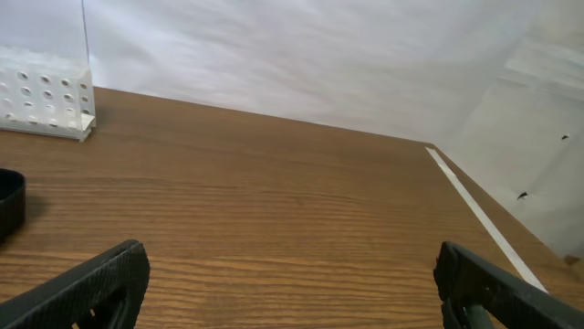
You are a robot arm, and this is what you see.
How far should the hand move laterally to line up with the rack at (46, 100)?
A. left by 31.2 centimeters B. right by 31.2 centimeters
A.
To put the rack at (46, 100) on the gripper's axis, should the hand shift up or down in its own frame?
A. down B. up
A.
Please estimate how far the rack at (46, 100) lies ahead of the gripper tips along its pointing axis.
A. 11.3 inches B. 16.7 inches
A.
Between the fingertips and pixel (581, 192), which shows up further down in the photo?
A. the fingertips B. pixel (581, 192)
A.
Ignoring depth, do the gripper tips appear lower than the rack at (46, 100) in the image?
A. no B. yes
B.
